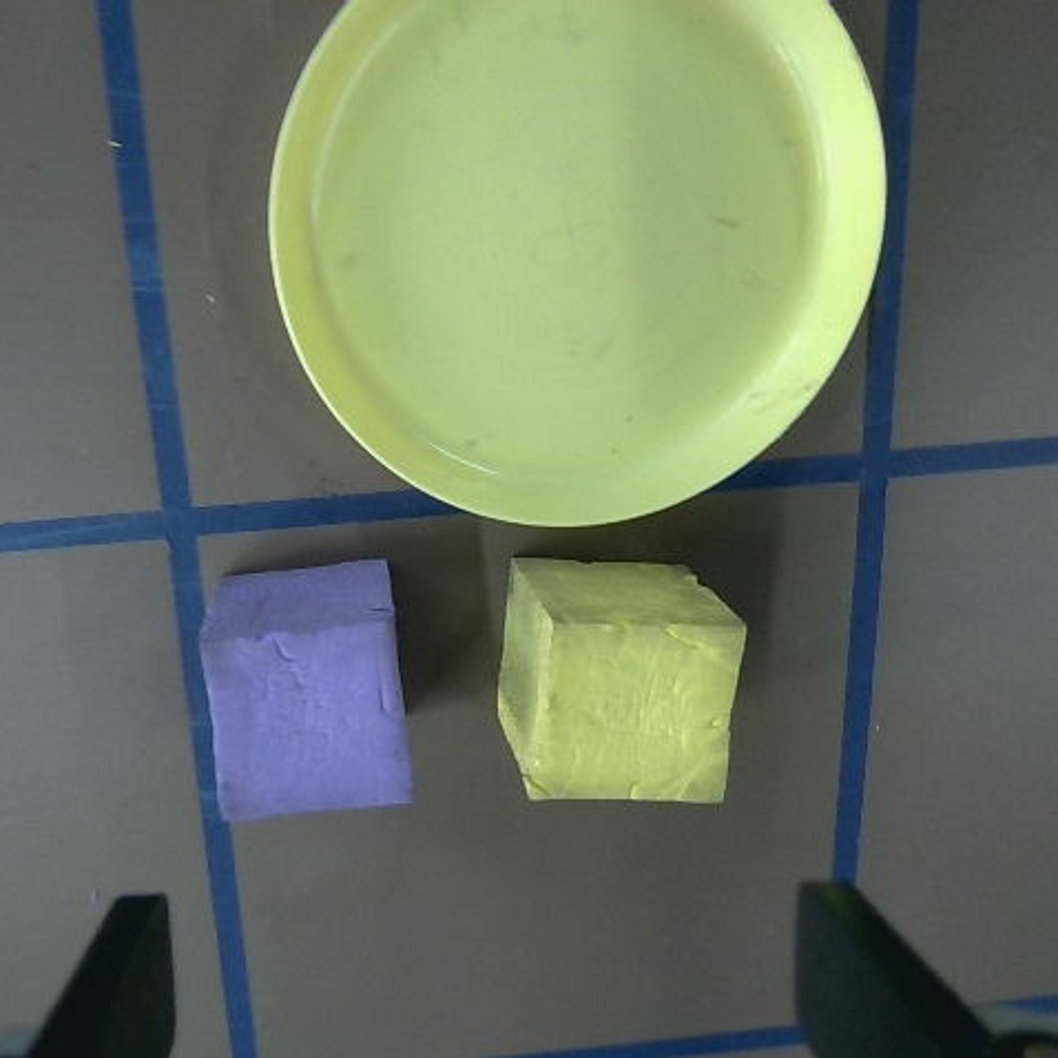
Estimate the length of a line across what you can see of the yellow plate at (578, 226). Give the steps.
Actual size ≈ 18.2 cm
Edge pixels: (273, 262), (875, 262)
Apparent size = 875 − 273 = 602 px
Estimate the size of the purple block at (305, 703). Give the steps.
Actual size ≈ 7.5 cm
Edge pixels: (290, 571), (317, 809)
Apparent size = √((317 − 290)² + (809 − 571)²) = 240 px
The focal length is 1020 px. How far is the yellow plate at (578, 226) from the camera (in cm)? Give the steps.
Distance = focal length × actual size / apparent size = 1020 × 18.2 / 602 = 30.8 cm
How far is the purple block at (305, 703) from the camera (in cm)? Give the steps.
Distance = focal length × actual size / apparent size = 1020 × 7.5 / 240 = 31.9 cm
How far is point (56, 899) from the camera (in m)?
0.378
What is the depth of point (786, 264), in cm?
32.0
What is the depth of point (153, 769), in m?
0.365
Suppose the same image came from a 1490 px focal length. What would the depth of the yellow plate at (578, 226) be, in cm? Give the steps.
Distance = focal length × actual size / apparent size = 1490 × 18.2 / 602 = 45.0 cm
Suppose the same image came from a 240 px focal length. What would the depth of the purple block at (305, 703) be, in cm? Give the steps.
Distance = focal length × actual size / apparent size = 240 × 7.5 / 240 = 7.5 cm
